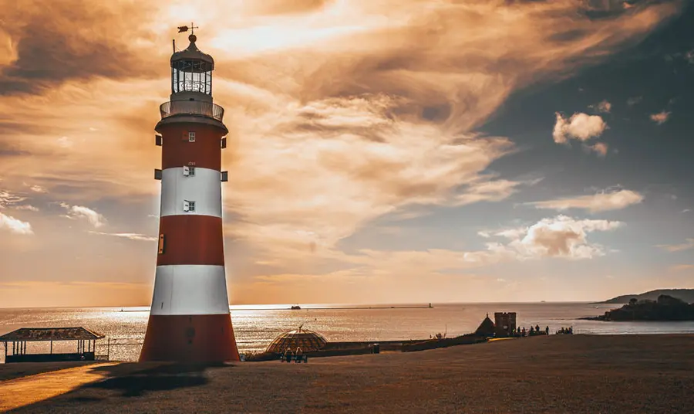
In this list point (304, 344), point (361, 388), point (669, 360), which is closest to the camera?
point (361, 388)

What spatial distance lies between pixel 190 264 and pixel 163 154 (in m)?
5.82

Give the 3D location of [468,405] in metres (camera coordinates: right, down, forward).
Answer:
(3.76, 6.15, 20.11)

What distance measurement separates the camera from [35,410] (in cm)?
1983

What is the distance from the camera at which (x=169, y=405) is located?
20781 millimetres

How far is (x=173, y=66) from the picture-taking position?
33.5 m

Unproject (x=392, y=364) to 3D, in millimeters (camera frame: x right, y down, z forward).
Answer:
(2161, 7553, 31078)

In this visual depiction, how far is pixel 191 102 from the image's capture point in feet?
108

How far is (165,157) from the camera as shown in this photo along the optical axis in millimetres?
32594

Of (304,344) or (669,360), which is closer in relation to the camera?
(669,360)

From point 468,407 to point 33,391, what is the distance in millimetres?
15391

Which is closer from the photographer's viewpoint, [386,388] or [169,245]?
[386,388]

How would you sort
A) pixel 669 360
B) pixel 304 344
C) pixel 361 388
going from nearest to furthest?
1. pixel 361 388
2. pixel 669 360
3. pixel 304 344

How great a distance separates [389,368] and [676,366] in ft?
39.9

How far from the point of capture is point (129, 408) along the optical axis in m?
20.2

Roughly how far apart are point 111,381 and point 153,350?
603 cm

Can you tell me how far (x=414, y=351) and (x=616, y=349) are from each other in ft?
44.3

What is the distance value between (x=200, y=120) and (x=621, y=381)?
72.8ft

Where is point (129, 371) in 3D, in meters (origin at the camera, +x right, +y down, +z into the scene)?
(-9.47, 7.18, 28.31)

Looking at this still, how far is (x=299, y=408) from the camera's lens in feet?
66.3

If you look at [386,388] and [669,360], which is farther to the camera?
[669,360]

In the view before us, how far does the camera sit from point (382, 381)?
25.0 meters

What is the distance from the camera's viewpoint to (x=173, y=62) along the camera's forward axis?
1313 inches
